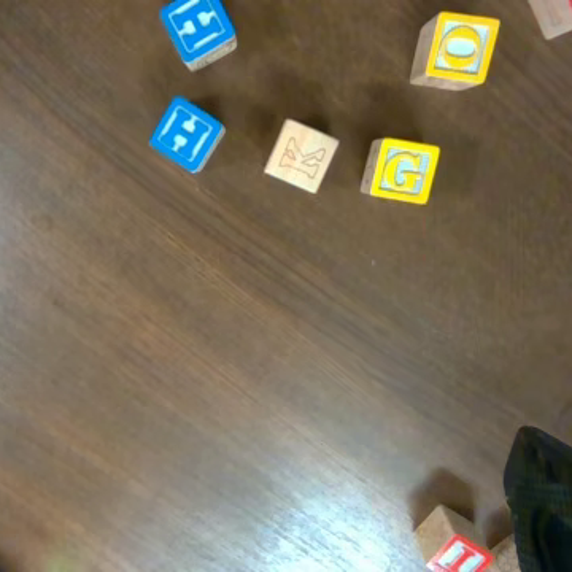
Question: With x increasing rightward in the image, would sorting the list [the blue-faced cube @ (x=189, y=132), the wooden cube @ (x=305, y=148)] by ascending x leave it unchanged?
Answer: yes

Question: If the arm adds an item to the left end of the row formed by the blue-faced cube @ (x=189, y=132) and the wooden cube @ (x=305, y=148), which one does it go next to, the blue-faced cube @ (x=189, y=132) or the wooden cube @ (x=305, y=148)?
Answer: the blue-faced cube

